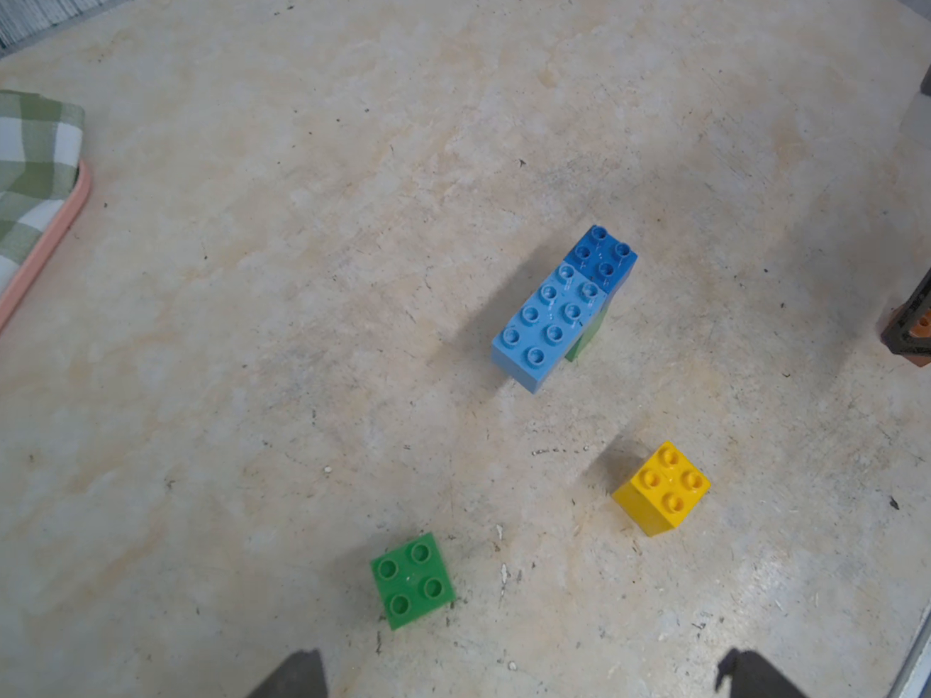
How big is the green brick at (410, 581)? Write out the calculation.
Actual span ≈ 3.1 cm
Edges: (381, 596), (443, 565)
Apparent span = √((443 - 381)² + (596 - 565)²) = 69 px
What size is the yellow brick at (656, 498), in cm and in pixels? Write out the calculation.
Actual span ≈ 4.2 cm
Edges: (635, 520), (691, 464)
Apparent span = √((691 - 635)² + (520 - 464)²) = 79 px
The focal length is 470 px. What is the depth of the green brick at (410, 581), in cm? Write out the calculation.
Depth = focal length · actual span / apparent span = 470 · 3.1 / 69 = 21.1 cm
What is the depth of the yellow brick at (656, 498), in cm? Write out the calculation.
Depth = focal length · actual span / apparent span = 470 · 4.2 / 79 = 25.0 cm
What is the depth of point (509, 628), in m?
0.25
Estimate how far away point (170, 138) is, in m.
0.34
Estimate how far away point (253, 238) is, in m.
0.32
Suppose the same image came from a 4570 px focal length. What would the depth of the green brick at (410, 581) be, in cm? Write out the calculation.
Depth = focal length · actual span / apparent span = 4570 · 3.1 / 69 = 205.3 cm
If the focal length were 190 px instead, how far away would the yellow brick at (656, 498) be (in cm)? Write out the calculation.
Depth = focal length · actual span / apparent span = 190 · 4.2 / 79 = 10.1 cm
